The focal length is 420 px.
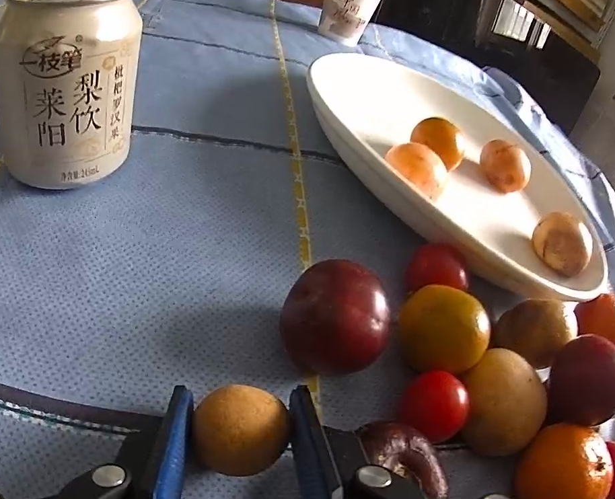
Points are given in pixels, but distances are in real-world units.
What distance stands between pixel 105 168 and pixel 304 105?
0.554ft

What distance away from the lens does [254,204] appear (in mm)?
200

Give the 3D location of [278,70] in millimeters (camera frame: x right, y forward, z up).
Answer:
(-20, 334, 155)

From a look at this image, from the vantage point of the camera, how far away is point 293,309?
13.7cm

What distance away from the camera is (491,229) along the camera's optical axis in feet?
0.850

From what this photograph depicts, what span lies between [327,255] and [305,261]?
0.013 metres

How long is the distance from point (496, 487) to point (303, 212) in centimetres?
15.7

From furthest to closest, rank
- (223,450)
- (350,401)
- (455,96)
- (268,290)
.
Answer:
(455,96) > (268,290) > (350,401) > (223,450)

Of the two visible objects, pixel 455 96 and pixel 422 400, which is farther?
pixel 455 96

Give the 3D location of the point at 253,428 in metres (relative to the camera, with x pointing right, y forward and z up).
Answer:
(-0.013, 0.101, -0.047)

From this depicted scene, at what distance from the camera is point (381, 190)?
0.203 m

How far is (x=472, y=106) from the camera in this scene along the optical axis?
0.367 metres

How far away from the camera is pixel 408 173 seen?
211 millimetres

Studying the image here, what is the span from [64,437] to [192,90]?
0.234 meters

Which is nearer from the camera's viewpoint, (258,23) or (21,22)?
(21,22)

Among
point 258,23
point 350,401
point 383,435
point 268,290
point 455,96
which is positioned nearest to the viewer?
point 383,435

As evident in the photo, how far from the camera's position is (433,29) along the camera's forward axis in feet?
3.807

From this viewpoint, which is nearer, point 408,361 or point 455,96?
point 408,361

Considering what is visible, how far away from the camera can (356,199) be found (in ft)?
0.763

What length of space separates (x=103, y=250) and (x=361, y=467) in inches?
4.98

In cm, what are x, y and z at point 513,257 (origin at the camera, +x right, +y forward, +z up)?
(13.6, 24.7, -0.2)

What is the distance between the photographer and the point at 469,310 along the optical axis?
153 millimetres

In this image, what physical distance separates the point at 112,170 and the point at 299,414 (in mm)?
139
